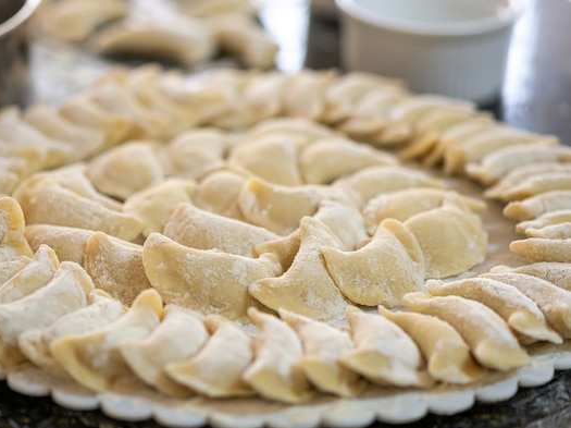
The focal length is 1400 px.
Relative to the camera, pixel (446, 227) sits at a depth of 0.822 metres.
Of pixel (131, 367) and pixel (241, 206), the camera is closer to pixel (131, 367).
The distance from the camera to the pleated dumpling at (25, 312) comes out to 0.721 metres.
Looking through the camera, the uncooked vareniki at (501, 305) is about 0.738 metres away.
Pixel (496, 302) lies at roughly 0.742 metres from the camera.
